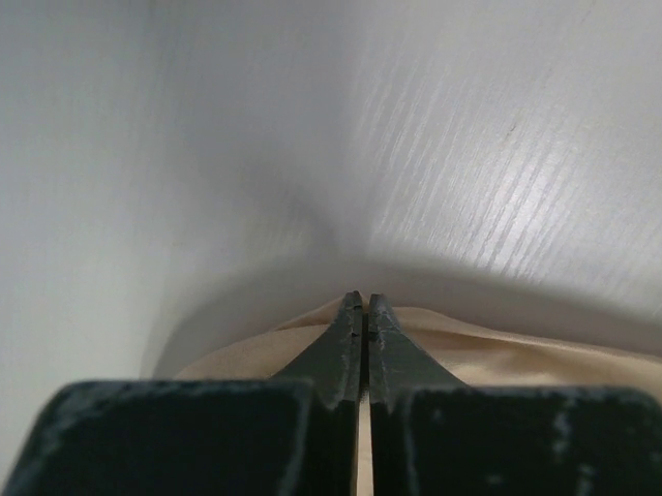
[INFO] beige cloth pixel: (551, 362)
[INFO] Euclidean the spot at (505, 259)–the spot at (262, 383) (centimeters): 14.4
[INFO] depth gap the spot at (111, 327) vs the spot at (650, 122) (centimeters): 6.3
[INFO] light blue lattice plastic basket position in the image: not in frame
